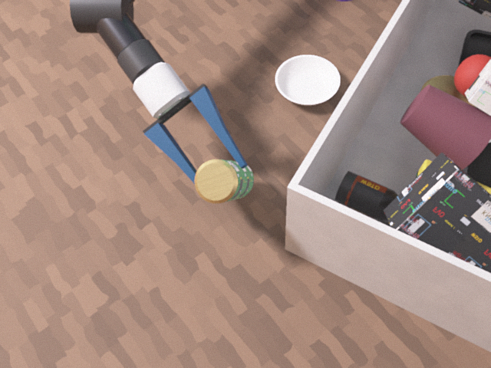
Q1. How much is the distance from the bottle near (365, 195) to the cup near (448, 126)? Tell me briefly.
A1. Looks like 13.9 centimeters.

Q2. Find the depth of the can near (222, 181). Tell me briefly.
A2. The can near (222, 181) sits about 66.5 centimeters away.

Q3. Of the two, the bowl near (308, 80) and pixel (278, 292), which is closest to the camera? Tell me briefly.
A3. That's pixel (278, 292).

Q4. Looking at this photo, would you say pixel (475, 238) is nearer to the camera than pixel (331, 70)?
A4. yes

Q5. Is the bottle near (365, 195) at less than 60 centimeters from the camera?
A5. no

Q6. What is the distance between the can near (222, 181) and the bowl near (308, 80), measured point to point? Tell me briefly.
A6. 33.3 centimeters

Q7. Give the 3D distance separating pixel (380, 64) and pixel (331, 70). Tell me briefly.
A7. Roughly 14.3 centimeters.

